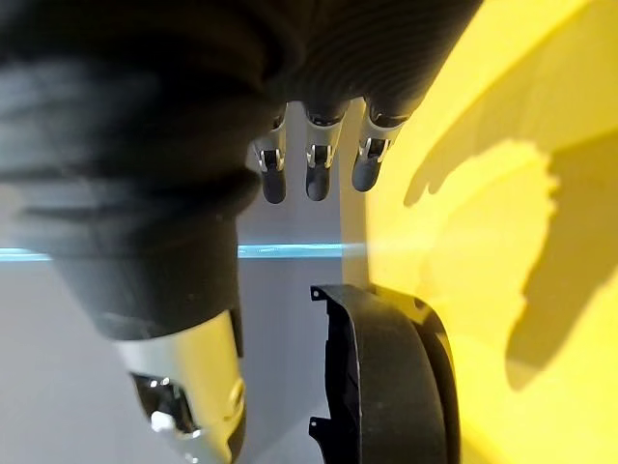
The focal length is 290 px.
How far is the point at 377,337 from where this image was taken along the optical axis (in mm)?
226

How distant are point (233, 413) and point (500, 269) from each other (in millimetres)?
163

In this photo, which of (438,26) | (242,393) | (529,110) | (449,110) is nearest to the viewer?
(438,26)

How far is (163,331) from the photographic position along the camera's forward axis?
2.94 inches

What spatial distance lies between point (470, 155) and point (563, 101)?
0.066 metres

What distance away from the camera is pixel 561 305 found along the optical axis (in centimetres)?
13.3

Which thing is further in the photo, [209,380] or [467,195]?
[467,195]

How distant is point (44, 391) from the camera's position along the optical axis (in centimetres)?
70.9

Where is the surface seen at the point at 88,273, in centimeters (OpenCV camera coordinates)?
(-4.6, 0.7, 6.4)

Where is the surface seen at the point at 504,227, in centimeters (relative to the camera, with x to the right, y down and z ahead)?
(11.8, -0.9, 16.7)

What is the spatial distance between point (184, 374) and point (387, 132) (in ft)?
0.392

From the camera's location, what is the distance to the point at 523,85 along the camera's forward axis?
5.88 inches

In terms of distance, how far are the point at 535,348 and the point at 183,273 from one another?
0.573 feet

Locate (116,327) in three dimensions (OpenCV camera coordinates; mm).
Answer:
(-46, 21, 74)

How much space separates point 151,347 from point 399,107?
0.105 meters

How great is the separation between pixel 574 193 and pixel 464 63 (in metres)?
0.124

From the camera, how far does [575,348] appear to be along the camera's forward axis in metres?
0.127

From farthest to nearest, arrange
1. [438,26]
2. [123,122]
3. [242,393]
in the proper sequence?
[242,393], [438,26], [123,122]

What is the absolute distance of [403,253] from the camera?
0.997 feet

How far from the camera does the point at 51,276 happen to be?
755 mm

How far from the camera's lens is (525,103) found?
149 mm

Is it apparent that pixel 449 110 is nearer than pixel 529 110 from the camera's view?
No

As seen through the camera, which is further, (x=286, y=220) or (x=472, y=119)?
(x=286, y=220)
